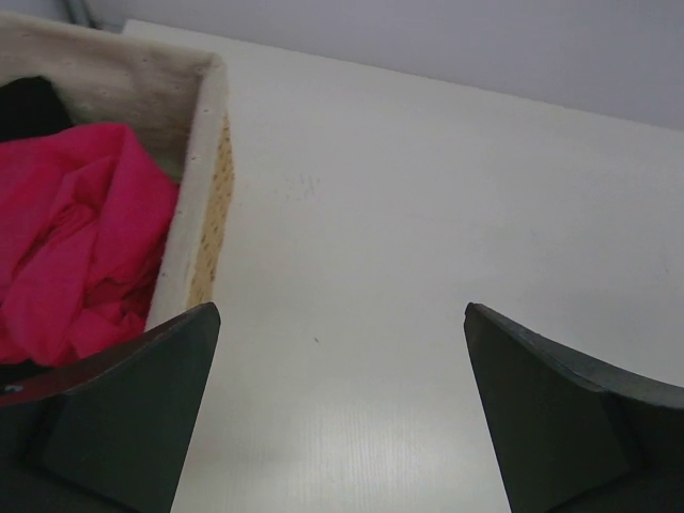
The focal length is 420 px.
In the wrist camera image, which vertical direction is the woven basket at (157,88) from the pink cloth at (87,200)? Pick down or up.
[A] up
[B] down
[A]
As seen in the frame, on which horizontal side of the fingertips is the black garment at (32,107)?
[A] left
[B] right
[A]
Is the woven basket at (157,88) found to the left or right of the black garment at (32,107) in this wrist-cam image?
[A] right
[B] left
[A]
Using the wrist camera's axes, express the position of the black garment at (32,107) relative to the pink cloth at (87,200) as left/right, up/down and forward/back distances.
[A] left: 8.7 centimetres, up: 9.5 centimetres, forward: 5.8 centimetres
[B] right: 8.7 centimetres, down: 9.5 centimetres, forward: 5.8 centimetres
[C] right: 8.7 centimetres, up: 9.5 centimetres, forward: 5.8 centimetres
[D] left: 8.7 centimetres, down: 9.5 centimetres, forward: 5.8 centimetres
[A]
